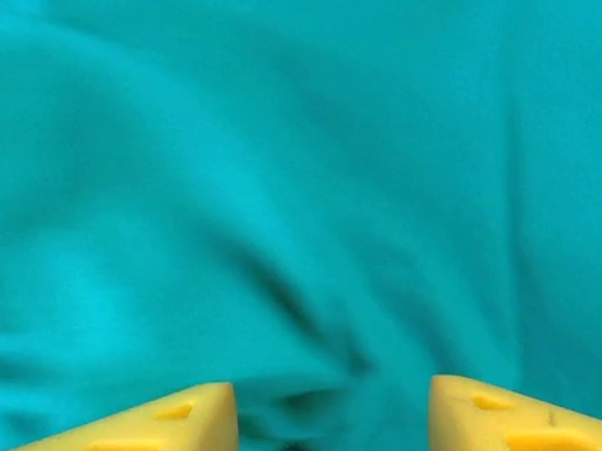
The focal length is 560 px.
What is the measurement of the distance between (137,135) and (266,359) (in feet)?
0.31

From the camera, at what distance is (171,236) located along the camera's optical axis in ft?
0.65

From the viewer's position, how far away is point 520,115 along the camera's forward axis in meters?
0.19

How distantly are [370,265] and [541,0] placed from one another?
122 millimetres

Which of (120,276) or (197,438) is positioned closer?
(197,438)

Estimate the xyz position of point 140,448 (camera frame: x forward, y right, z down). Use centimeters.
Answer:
(7.4, -2.1, 2.9)

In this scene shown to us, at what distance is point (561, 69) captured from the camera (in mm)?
195

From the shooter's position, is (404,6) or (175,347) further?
(404,6)

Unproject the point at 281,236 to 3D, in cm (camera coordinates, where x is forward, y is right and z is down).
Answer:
(18.8, -0.7, 0.4)

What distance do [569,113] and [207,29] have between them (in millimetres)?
147

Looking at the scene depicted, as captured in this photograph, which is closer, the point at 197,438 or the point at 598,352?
the point at 197,438

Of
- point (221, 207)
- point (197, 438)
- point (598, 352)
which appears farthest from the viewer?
point (221, 207)

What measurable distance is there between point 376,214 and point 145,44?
0.403ft

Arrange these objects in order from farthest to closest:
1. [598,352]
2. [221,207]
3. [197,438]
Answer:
[221,207] → [598,352] → [197,438]

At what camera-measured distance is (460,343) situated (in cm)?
17.6

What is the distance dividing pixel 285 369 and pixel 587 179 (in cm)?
11.8

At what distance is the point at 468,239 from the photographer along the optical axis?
0.604 feet

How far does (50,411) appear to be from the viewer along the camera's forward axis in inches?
7.48

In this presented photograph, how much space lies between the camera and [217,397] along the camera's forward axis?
0.09 m

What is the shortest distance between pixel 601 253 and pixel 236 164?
0.13 m

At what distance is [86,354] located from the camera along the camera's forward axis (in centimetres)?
18.8

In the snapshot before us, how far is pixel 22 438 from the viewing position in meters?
0.19

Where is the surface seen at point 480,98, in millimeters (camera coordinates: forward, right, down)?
(198, 65, -46)
